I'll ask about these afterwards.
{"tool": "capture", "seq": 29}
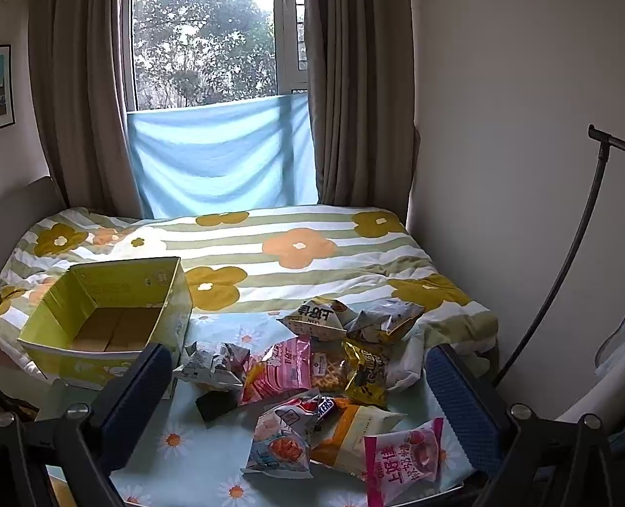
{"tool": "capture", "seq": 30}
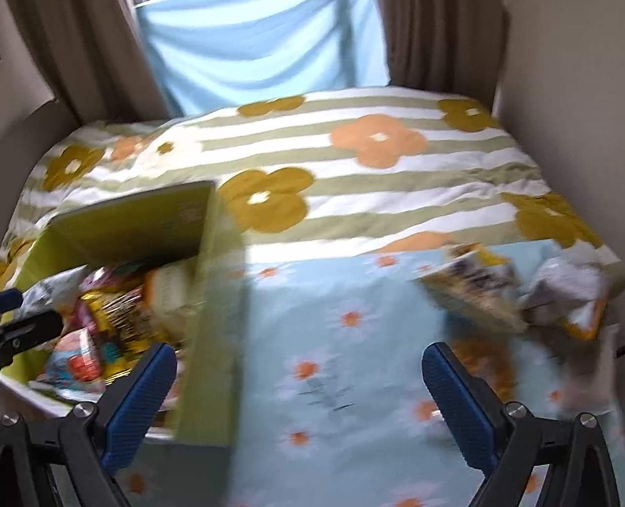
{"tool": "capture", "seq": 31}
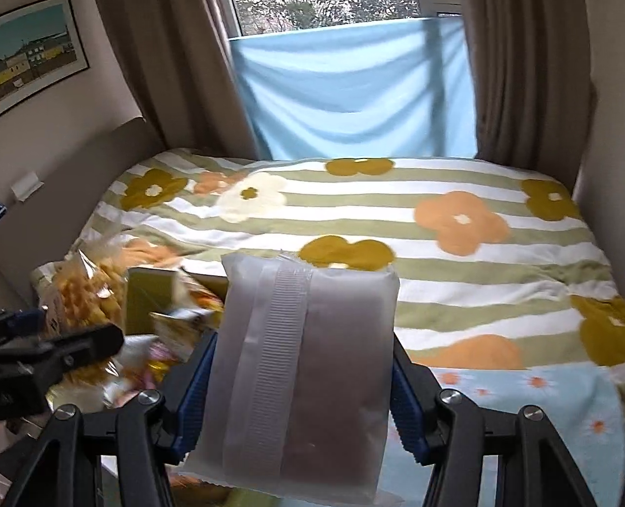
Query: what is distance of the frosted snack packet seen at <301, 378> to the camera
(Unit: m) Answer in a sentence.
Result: Relative to the camera, the frosted snack packet seen at <301, 378> sits at a depth of 0.088 meters.
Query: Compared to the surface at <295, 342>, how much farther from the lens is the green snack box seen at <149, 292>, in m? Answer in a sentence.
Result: The additional distance from the camera to the green snack box seen at <149, 292>, beyond the surface at <295, 342>, is 0.332 meters.
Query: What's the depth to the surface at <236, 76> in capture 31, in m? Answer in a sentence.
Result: The depth of the surface at <236, 76> in capture 31 is 1.231 meters.
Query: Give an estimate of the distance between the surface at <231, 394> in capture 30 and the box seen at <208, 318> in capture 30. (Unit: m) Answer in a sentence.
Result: The box seen at <208, 318> in capture 30 lies at a distance from the surface at <231, 394> in capture 30 of about 0.091 meters.
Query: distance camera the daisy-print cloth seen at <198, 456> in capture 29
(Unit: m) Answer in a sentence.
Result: The scene depth at the daisy-print cloth seen at <198, 456> in capture 29 is 0.330 meters.
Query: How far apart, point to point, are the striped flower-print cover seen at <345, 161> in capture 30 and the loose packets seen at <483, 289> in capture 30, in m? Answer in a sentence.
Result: distance from the striped flower-print cover seen at <345, 161> in capture 30 to the loose packets seen at <483, 289> in capture 30 is roughly 0.625 meters
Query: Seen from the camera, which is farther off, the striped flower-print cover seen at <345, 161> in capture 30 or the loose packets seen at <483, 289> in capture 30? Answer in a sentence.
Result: From the camera's viewpoint, the farther of the striped flower-print cover seen at <345, 161> in capture 30 and the loose packets seen at <483, 289> in capture 30 is the striped flower-print cover.
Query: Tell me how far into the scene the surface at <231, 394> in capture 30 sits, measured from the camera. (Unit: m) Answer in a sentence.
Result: From where the picture was taken, the surface at <231, 394> in capture 30 is about 0.259 meters away.
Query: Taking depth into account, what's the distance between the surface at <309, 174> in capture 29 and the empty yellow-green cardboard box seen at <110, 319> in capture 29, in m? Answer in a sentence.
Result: The segment joining the surface at <309, 174> in capture 29 and the empty yellow-green cardboard box seen at <110, 319> in capture 29 has a length of 1.395 meters.
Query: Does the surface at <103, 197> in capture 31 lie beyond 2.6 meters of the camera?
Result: No
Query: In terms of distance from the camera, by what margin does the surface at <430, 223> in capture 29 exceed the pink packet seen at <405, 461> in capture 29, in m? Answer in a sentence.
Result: From the camera, the surface at <430, 223> in capture 29 is more distant than the pink packet seen at <405, 461> in capture 29 by 1.075 meters.
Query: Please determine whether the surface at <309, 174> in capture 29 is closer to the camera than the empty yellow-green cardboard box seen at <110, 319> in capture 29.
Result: No
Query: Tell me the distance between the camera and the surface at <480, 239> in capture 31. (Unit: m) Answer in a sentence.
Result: The estimated depth of the surface at <480, 239> in capture 31 from the camera is 0.748 meters.
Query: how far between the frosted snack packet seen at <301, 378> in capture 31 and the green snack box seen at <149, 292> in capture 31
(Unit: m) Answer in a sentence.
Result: Measured in 3D, the distance from the frosted snack packet seen at <301, 378> in capture 31 to the green snack box seen at <149, 292> in capture 31 is 0.423 meters.
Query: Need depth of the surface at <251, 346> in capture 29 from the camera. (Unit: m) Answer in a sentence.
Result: The surface at <251, 346> in capture 29 lies at roughly 0.528 meters from the camera.
